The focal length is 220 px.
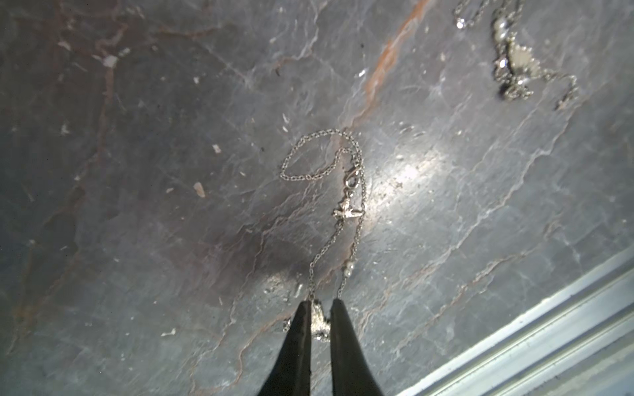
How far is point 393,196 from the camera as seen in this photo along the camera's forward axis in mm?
104

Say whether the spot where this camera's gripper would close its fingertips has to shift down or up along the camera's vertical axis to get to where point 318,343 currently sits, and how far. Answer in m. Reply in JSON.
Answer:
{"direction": "down", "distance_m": 0.027}

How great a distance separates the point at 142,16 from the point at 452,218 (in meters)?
0.151

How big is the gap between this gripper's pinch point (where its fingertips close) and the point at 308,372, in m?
0.029

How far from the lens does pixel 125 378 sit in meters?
0.118

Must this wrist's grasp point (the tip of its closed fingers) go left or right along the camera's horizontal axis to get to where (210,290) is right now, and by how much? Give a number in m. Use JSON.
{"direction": "left", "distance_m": 0.054}

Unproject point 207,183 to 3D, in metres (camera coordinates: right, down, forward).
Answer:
(-0.049, -0.003, 0.097)

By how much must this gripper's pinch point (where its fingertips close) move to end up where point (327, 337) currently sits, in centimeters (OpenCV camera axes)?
(0.4, 2.3, 2.5)

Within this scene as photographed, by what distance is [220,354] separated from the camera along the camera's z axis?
0.118m

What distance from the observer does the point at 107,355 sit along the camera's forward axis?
11.4 cm

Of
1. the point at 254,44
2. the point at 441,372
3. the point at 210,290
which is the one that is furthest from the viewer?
the point at 441,372

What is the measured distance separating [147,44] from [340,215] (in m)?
0.100

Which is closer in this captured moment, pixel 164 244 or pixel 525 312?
pixel 164 244

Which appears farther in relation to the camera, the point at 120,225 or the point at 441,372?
the point at 441,372

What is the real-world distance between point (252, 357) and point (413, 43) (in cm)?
16.2

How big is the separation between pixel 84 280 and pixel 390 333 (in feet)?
0.507

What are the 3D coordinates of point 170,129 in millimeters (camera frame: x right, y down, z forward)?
(-61, -24, 91)

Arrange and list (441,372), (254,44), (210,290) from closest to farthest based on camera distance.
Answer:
(254,44) < (210,290) < (441,372)

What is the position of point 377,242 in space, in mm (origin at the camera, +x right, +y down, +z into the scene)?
(29, 23, 109)

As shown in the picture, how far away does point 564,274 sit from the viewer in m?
0.121

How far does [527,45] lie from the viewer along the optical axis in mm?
92

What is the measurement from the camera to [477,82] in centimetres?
9.4

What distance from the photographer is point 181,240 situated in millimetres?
102

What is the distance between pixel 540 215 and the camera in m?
0.112

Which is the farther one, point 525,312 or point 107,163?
point 525,312

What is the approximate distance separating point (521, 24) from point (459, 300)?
123mm

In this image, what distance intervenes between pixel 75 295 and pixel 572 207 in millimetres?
247
